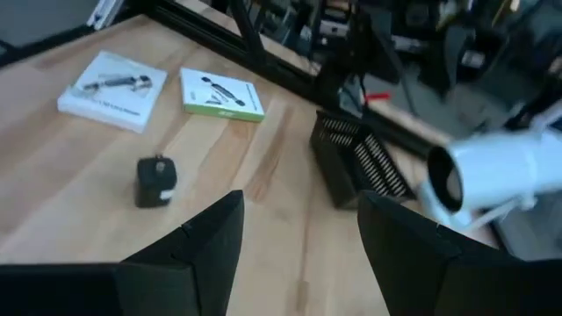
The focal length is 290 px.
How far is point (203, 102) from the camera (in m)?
0.39
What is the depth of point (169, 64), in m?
0.44
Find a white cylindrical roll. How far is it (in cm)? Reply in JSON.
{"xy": [492, 172], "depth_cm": 37.8}
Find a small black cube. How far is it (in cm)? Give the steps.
Pixel: (158, 183)
Edge pixels: (156, 155), (156, 206)
Apparent size = 206 - 155 = 51 px
Physical size: about 4.8 cm
Depth = focal length * physical size / apparent size = 290 * 4.8 / 51 = 27.3 cm
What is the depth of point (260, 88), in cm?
49.9
